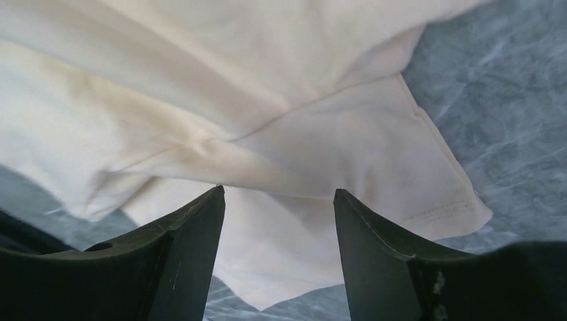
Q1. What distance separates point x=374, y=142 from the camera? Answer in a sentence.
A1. From the lens, point x=374, y=142 is about 14.8 cm away.

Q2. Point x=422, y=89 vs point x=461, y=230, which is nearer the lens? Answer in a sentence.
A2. In the comparison between point x=422, y=89 and point x=461, y=230, the closer to the camera is point x=422, y=89.

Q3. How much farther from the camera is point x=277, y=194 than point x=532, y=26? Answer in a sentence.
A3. The range offset of point x=277, y=194 beyond point x=532, y=26 is 6.0 cm.

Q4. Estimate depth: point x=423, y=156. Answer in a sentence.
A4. The range from the camera to point x=423, y=156 is 14.9 cm.

